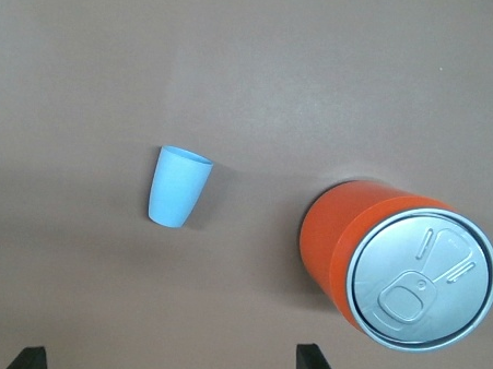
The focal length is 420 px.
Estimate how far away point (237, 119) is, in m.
0.637
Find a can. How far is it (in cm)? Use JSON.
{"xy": [401, 262], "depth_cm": 45.8}
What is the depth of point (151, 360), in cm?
69.5
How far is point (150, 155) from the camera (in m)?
0.649
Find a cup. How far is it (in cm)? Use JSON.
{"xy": [178, 186], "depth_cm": 58.5}
